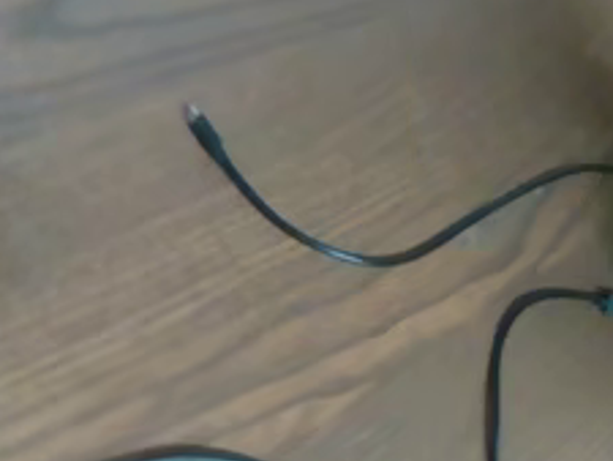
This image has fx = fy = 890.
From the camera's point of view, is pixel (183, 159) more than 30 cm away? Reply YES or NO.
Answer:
YES
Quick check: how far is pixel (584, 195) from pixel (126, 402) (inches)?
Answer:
12.9 in
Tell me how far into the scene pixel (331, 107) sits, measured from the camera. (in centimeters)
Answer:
52.1 cm
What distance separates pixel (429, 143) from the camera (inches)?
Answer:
21.2 in
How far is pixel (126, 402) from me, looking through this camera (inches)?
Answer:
15.9 in
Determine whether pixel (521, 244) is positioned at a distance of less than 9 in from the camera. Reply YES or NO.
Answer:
NO
